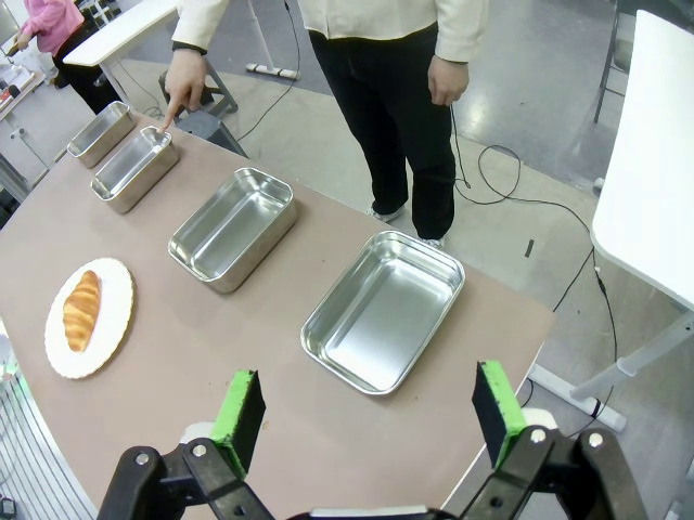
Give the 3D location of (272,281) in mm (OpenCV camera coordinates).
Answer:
(-105, 19, 541)

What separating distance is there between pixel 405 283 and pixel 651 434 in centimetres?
124.3

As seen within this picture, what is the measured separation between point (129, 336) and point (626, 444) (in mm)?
1462

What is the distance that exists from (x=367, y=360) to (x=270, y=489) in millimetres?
195

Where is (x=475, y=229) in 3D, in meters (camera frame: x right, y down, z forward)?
(0.532, -0.161, 1.568)

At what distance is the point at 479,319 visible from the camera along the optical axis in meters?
0.461

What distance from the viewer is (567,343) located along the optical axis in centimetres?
125.6

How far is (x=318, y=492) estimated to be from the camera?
39.0cm

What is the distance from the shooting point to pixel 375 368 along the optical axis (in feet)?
1.492

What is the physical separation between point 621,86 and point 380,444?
2.662 metres

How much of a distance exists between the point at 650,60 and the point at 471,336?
0.914 metres

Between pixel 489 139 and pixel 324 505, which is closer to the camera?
pixel 324 505

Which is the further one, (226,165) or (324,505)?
(226,165)

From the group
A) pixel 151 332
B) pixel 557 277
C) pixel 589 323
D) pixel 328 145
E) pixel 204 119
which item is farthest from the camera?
pixel 328 145

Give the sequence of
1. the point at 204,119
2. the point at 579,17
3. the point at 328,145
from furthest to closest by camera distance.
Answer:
the point at 579,17 → the point at 328,145 → the point at 204,119

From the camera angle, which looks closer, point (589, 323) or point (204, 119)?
point (589, 323)

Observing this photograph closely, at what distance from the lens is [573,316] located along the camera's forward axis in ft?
4.265

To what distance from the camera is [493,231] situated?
5.074 ft

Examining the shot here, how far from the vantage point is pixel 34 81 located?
2661mm

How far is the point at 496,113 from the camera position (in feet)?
6.233

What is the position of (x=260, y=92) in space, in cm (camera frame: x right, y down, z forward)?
(-57.8, -116.5, 238.2)

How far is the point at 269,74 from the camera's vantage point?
2.489m

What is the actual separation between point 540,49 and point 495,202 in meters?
1.513
